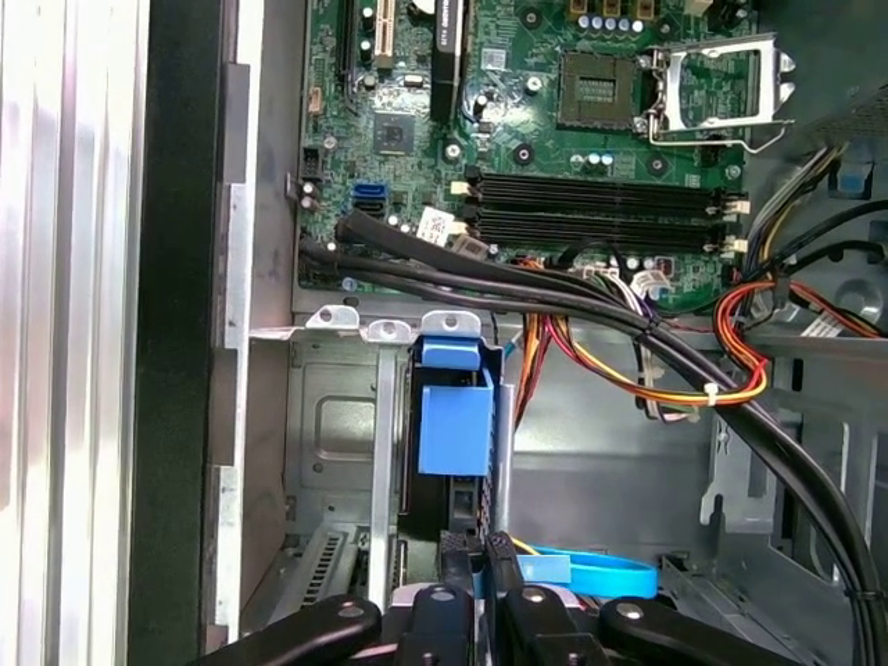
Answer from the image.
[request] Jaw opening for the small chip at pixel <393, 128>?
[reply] 2.2 centimeters
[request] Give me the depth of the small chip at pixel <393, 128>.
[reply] 29.4 centimeters
